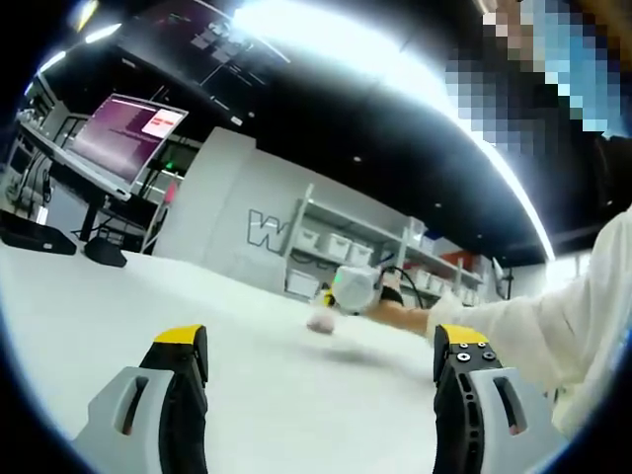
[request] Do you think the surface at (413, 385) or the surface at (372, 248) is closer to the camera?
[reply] surface at (413, 385)
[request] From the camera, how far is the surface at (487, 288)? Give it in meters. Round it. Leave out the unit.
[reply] 3.7
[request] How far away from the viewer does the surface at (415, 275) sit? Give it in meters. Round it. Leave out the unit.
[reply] 3.2
